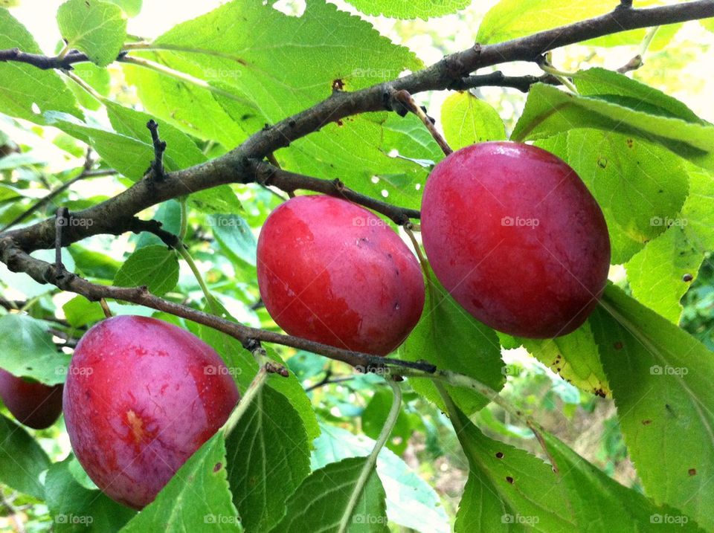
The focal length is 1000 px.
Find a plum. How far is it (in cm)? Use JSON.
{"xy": [515, 238], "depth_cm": 20.6}
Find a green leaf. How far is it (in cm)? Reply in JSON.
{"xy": [547, 490], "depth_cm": 22.3}
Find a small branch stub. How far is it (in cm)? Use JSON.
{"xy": [422, 117], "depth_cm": 22.1}
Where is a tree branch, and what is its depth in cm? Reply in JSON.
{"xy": [331, 189], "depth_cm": 24.5}
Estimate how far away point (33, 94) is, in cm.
27.3
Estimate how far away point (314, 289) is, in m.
0.221
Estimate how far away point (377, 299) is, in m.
0.223
